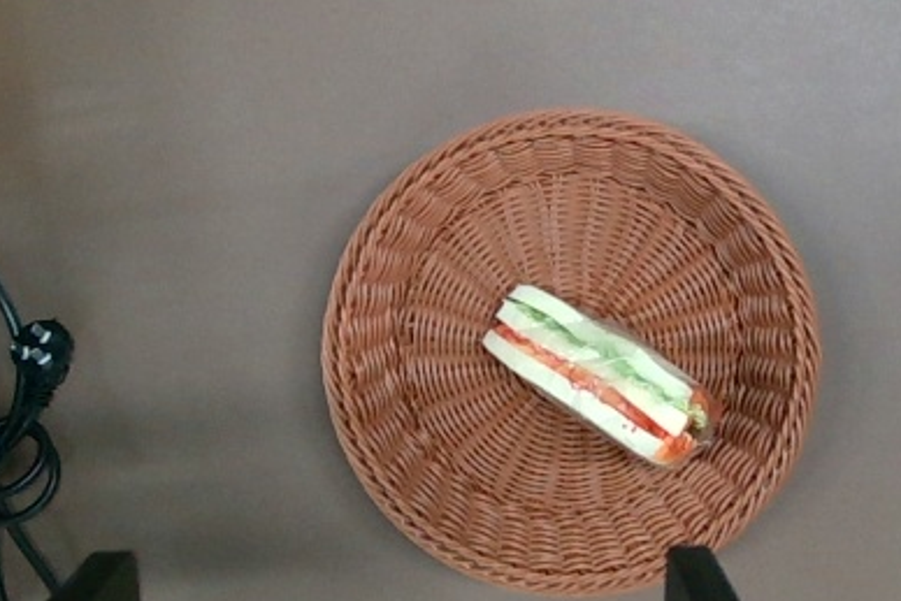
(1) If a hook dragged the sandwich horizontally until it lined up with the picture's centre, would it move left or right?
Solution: Left
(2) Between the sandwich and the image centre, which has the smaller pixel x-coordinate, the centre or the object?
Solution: The centre
